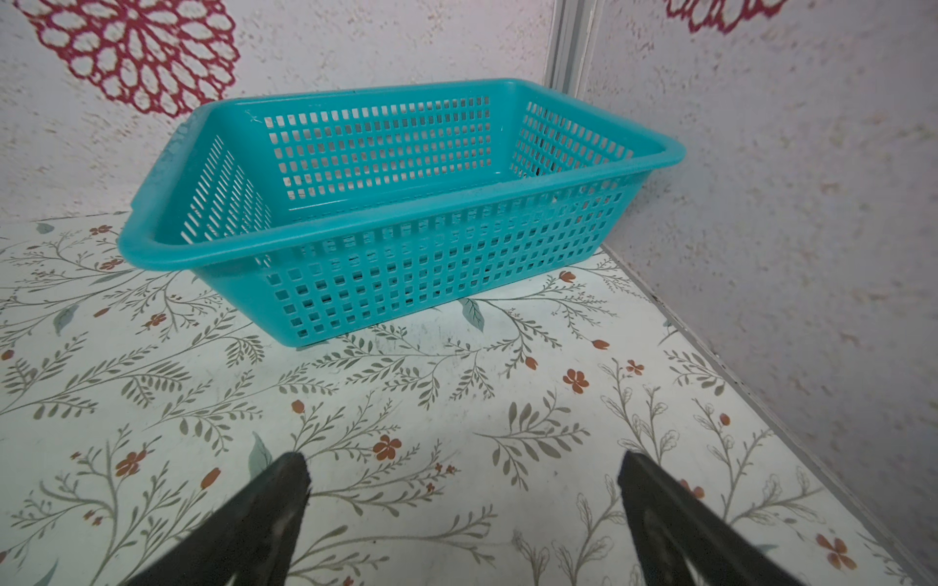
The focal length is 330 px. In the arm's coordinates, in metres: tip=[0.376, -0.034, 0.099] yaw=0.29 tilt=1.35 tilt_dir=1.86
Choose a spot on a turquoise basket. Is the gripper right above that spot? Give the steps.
Turquoise basket: at (451, 212)
Spot straight below the gripper: (463, 563)
Offset right in the image ≈ -0.006 m
Offset up in the image ≈ 0.135 m
Image right, in the arm's axes = (cos(yaw), sin(yaw)) = (cos(0.29), sin(0.29)) = (0.958, 0.286)
Image up, in the arm's axes = (-sin(yaw), cos(yaw)) = (-0.286, 0.958)
Move = offset right · image right + offset up · image up = -0.006 · (0.958, 0.286) + 0.135 · (-0.286, 0.958) = (-0.044, 0.128) m
New position = tip + move = (0.376, -0.034) + (-0.044, 0.128) = (0.332, 0.094) m
Length of the move = √((-0.044)² + 0.128²) = 0.135 m
Lined up (within 0.02 m)? 0.135 ≥ 0.02, so no
